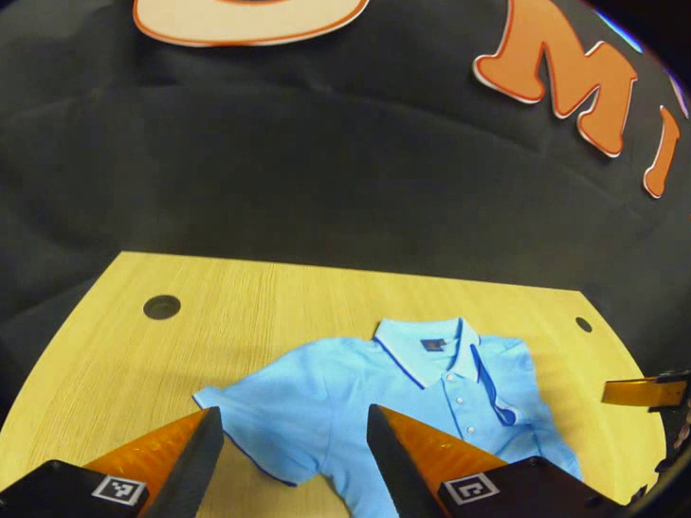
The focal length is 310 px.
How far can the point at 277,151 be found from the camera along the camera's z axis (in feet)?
1.176

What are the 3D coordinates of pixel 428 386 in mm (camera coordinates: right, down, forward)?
(108, 173, 333)

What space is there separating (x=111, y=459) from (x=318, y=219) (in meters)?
0.416

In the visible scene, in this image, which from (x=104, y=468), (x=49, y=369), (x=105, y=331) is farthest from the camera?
(x=105, y=331)

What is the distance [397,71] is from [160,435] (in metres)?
0.420

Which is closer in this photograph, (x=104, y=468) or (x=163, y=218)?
(x=104, y=468)

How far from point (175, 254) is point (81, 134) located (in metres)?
0.285

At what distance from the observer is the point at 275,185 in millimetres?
394

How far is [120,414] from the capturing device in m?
0.204

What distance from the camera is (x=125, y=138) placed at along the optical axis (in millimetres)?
300

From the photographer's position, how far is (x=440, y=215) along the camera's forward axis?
457 mm

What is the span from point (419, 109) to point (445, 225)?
215 mm

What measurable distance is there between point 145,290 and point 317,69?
0.422 metres

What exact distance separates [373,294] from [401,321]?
0.077 metres

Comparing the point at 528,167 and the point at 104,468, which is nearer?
the point at 104,468

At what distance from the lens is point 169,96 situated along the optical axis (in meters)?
0.278

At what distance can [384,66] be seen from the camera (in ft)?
0.944

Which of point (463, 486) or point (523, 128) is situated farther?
point (523, 128)

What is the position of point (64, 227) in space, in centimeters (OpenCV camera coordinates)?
(-45.9, -7.6, 34.3)

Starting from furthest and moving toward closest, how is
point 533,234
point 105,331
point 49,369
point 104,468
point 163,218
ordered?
point 533,234 → point 163,218 → point 105,331 → point 49,369 → point 104,468

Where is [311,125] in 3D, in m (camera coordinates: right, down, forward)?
(-0.035, -0.186, 0.338)

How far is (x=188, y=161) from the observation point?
0.346 m

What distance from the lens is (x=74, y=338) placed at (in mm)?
263
